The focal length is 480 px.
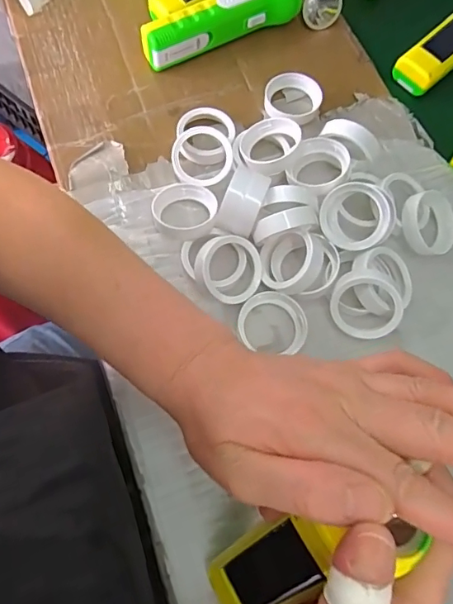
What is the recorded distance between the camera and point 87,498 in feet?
0.780

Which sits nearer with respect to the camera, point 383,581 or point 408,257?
point 383,581

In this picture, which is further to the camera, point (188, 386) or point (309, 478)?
point (188, 386)

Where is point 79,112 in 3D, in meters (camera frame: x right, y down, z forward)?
(-0.136, -0.175, 0.426)

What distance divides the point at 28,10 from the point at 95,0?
0.221 feet

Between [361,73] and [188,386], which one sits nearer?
[188,386]

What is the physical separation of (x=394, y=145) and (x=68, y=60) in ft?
1.044

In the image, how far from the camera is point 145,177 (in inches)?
16.23

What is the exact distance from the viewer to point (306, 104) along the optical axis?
444 mm

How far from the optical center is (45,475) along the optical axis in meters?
0.216

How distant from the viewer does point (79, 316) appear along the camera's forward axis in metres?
0.271

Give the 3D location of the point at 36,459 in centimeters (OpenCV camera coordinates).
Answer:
(-8.3, 6.8, 21.6)

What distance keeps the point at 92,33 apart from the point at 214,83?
0.134 m

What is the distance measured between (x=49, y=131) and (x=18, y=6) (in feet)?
0.498

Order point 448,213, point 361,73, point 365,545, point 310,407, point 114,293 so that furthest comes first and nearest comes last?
1. point 361,73
2. point 448,213
3. point 114,293
4. point 310,407
5. point 365,545

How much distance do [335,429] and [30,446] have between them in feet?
0.430

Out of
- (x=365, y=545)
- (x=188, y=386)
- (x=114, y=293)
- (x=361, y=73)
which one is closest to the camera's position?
(x=365, y=545)

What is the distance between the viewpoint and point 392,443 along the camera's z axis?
0.677 ft

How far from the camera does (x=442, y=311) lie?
390 mm

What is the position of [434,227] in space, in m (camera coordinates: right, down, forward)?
(0.172, -0.063, 0.399)

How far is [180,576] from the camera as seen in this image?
1.112 ft

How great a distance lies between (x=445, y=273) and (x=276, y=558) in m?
0.249

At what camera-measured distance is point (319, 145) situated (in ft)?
1.308
